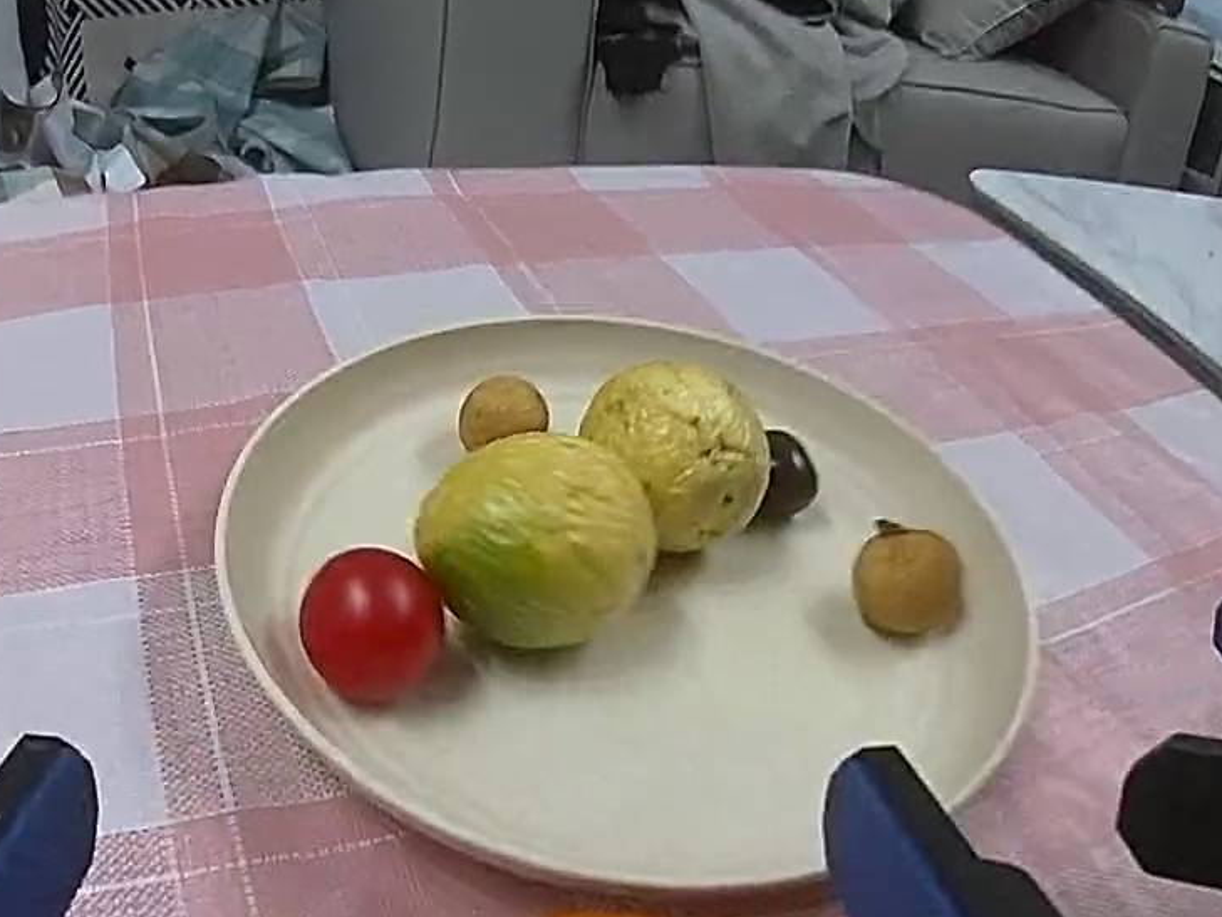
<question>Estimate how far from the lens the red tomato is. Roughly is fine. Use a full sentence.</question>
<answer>Looking through the camera, the red tomato is about 20 centimeters away.</answer>
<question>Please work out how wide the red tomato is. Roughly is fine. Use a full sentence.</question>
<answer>A gripper closing on the red tomato needs an opening of about 3 centimeters.</answer>
